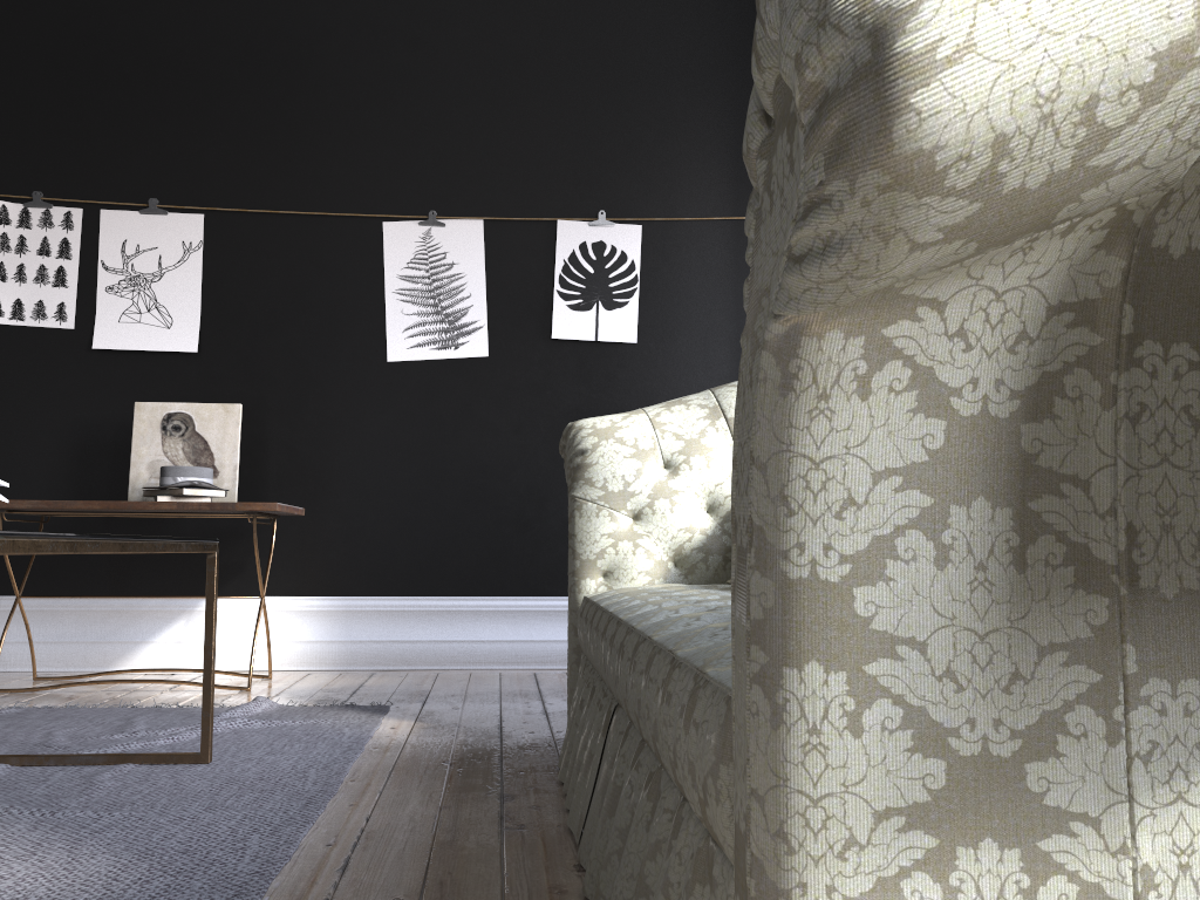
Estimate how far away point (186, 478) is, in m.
4.070
